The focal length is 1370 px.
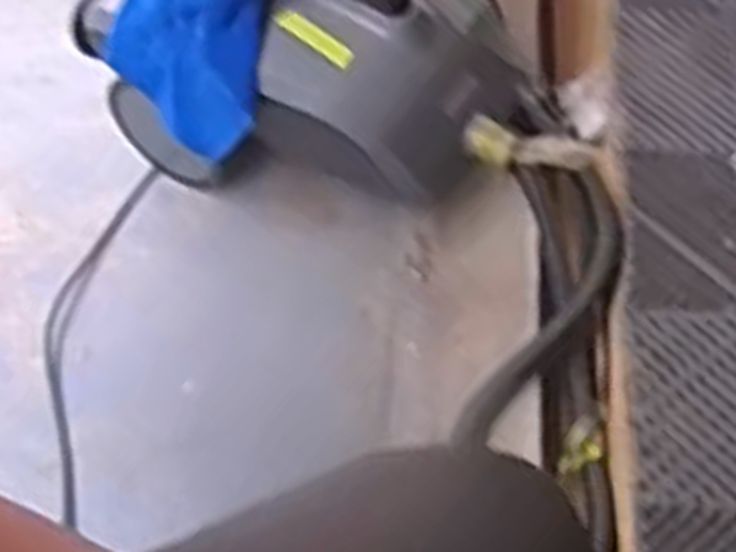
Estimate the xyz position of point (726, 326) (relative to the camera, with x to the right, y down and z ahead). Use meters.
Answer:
(0.337, 0.047, 1.266)

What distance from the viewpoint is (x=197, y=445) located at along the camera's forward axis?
128.7 cm

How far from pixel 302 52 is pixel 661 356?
43.0 centimetres

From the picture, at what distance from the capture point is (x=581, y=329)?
1275 mm

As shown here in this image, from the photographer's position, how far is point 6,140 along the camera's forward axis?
5.002ft

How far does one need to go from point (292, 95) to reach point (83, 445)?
14.96 inches

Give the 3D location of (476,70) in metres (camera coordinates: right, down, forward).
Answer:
(0.103, -0.194, 1.285)

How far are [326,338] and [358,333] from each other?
1.24 inches

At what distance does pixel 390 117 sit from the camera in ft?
4.23

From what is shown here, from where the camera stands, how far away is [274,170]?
1.46 metres

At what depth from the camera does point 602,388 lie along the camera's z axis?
1.24 m

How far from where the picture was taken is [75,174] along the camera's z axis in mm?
1478

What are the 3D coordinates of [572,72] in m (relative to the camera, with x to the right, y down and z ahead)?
(0.224, -0.223, 1.481)

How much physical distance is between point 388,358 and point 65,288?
1.149 feet

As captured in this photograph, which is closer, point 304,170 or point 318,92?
point 318,92

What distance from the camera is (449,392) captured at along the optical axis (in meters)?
1.26

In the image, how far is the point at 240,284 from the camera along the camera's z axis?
53.94 inches

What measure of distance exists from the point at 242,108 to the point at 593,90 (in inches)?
15.97

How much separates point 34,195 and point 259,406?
37.6cm
